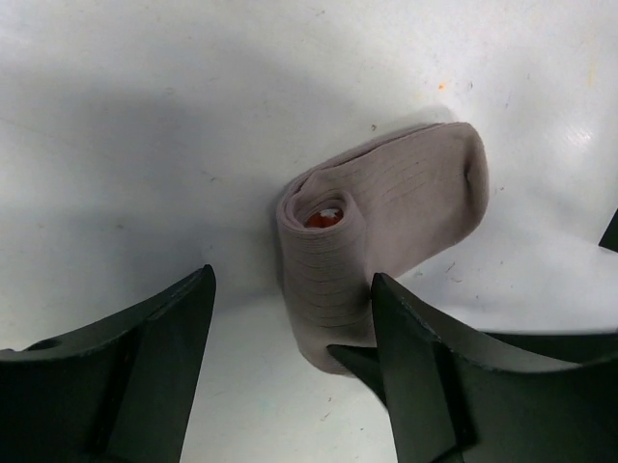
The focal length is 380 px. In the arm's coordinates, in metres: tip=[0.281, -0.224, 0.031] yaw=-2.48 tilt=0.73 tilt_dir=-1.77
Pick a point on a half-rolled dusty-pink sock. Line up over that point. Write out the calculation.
Half-rolled dusty-pink sock: at (400, 198)
Spot straight below the gripper: (281, 269)
Gap right in the picture ≈ 0.068 m
Gap up in the picture ≈ 0.018 m
Picture right, in the arm's axes = (cos(yaw), sin(yaw)) = (cos(-2.48), sin(-2.48)) = (-0.789, -0.614)
Picture up, in the arm's axes = (-sin(yaw), cos(yaw)) = (0.614, -0.789)
Move = gap right * picture right + gap up * picture up = 0.068 * (-0.789, -0.614) + 0.018 * (0.614, -0.789) = (-0.043, -0.056) m
Goal = tip + move = (0.281, -0.224) + (-0.043, -0.056) = (0.238, -0.280) m
Length of the move = sqrt((-0.043)^2 + (-0.056)^2) = 0.071 m
Lined up before the move (within 0.02 m)? 0.071 >= 0.02, so no
